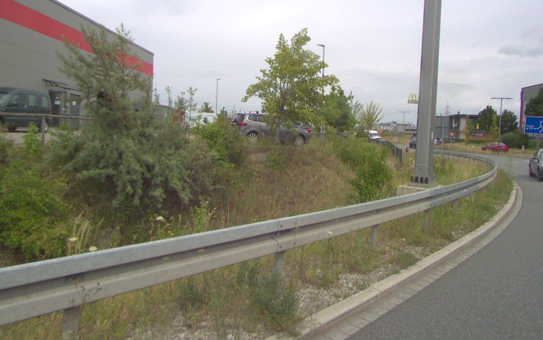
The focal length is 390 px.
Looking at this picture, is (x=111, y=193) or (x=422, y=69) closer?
(x=111, y=193)

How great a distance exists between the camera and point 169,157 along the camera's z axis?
8.85 meters

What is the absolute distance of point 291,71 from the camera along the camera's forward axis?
13683 millimetres

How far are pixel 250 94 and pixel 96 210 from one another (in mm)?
7878

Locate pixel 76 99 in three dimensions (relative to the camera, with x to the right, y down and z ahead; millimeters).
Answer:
(-4153, -1432, 8049)

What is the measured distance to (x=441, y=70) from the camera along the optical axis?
37.7 feet

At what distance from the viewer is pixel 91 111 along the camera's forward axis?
8.10m

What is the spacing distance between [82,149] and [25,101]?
30.1ft

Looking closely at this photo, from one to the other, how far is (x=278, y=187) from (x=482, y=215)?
6.55 meters

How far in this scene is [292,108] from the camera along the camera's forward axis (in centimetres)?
1461

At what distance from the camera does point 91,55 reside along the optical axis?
8463 millimetres

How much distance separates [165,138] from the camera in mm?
9097

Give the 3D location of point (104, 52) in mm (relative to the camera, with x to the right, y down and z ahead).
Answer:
(-3839, -2586, 8657)

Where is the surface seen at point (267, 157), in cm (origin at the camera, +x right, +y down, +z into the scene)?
(-18, -48, 1554)

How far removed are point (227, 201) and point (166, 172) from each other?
10.6 ft

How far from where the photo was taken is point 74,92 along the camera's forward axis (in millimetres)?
7941

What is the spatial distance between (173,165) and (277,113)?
7496 millimetres

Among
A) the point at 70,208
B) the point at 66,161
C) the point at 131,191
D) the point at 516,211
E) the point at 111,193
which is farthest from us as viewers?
the point at 516,211

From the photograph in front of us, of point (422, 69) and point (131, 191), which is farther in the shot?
point (422, 69)

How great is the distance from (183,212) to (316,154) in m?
8.11

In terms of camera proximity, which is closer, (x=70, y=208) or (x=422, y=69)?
(x=70, y=208)

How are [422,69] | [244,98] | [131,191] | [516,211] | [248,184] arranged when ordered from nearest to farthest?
[131,191] → [516,211] → [422,69] → [248,184] → [244,98]

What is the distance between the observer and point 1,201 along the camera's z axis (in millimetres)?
6511
